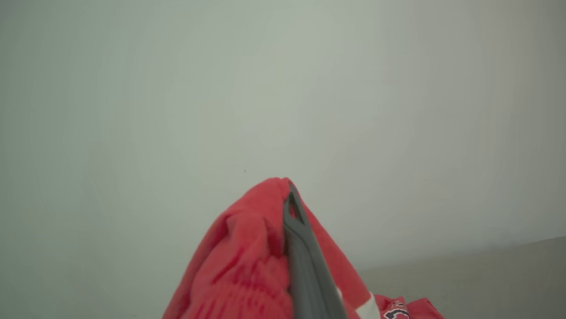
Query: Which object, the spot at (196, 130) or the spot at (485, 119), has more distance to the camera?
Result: spot at (485, 119)
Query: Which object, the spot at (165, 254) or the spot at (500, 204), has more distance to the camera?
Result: spot at (500, 204)
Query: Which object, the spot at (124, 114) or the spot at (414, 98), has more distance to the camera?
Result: spot at (414, 98)
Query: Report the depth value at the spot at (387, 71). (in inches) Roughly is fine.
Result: 24
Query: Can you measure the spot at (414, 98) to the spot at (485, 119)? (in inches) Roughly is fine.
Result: 10
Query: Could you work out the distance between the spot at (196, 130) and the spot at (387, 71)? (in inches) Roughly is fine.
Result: 22
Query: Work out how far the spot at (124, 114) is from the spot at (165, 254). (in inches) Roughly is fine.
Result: 15
